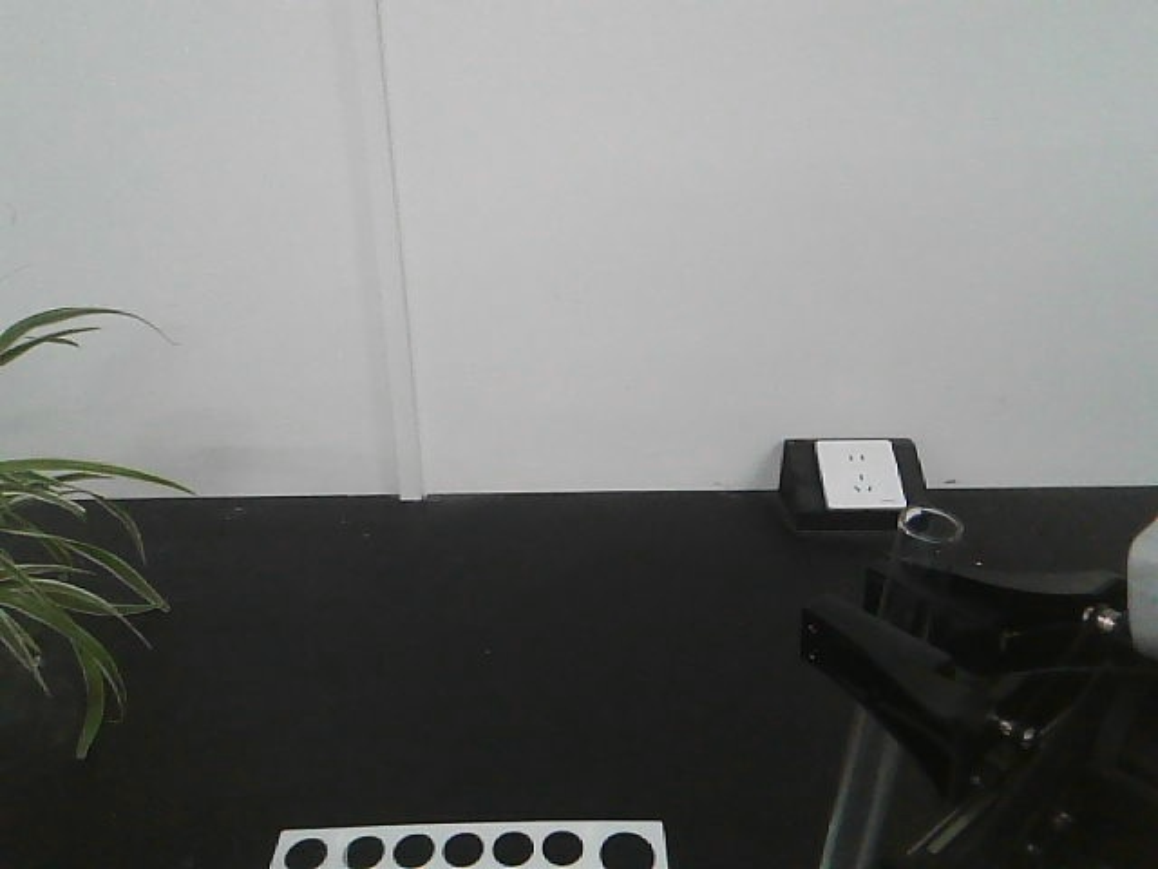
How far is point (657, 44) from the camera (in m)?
0.853
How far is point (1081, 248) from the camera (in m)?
0.941
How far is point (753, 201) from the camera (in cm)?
91.6
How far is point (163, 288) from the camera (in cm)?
95.1
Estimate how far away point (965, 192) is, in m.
0.921
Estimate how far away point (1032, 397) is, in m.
1.016
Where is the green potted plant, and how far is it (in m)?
(64, 587), 0.655 m
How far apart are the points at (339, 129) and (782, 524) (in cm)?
62.3
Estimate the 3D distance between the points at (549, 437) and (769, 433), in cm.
25.4
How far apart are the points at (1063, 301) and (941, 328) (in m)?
0.127
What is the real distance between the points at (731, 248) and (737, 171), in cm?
8.0
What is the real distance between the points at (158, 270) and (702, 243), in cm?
57.7
